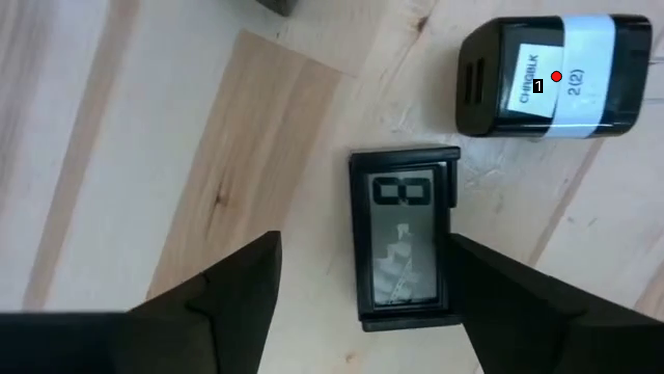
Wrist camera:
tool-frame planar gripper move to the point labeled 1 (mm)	right: 47, up: 53
